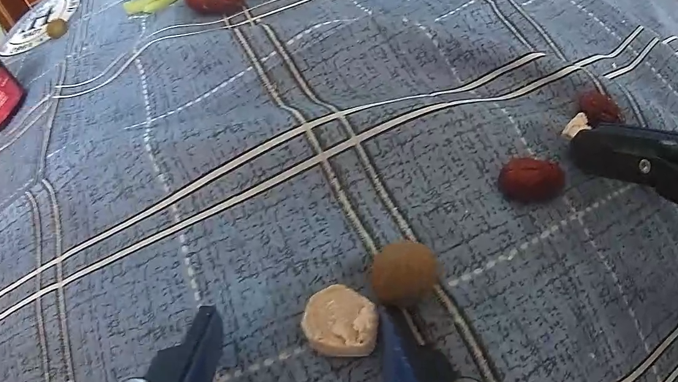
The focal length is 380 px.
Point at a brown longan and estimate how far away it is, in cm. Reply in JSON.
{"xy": [404, 273], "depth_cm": 12.1}
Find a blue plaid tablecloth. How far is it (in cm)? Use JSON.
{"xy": [244, 146], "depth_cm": 17.2}
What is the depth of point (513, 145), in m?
0.146
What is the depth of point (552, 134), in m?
0.146
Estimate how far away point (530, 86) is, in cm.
15.9
